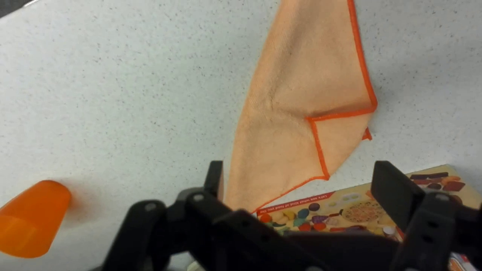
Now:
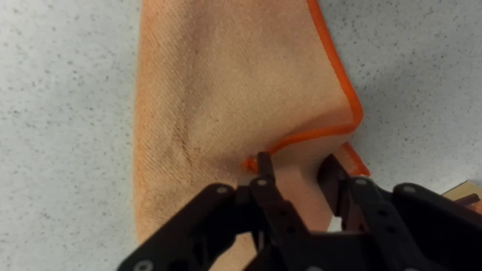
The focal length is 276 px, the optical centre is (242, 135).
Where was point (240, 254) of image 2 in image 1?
[284, 168]
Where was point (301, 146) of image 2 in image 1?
[333, 113]
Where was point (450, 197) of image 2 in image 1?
[429, 171]
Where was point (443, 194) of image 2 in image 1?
[426, 169]
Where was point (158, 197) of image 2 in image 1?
[252, 123]
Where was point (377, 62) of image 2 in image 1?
[390, 73]
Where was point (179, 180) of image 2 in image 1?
[264, 117]
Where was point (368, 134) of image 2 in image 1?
[378, 116]
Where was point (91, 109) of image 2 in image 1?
[231, 72]
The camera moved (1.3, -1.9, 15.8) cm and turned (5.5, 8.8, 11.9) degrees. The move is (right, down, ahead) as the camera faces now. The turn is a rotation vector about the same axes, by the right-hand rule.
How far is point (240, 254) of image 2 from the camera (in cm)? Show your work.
In image 1: (284, 168)
Lens distortion: small
Without the rotation = (284, 168) rotated by (-5.5, -8.8, -11.9) degrees = (251, 189)
Parallax in y = 189 - 254 = -65 px
Pixels from centre = 189 - 135 = 54 px
Depth = (focal length × move down - pixels from centre × move ahead) / parallax = (276 × (-1.9) - 54 × 15.8) / (-65) = (-524.4 - 853.2) / (-65) = -1377.6 / (-65) = 21.2 cm
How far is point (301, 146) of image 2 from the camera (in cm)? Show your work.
In image 1: (333, 113)
Lens distortion: small
Without the rotation = (333, 113) rotated by (-5.5, -8.8, -11.9) degrees = (284, 126)
Parallax in y = 126 - 146 = -20 px
Pixels from centre = 126 - 135 = -9 px
Depth = (focal length × move down - pixels from centre × move ahead) / parallax = (276 × (-1.9) - (-9) × 15.8) / (-20) = (-524.4 - (-142.2)) / (-20) = -382.2 / (-20) = 19.1 cm
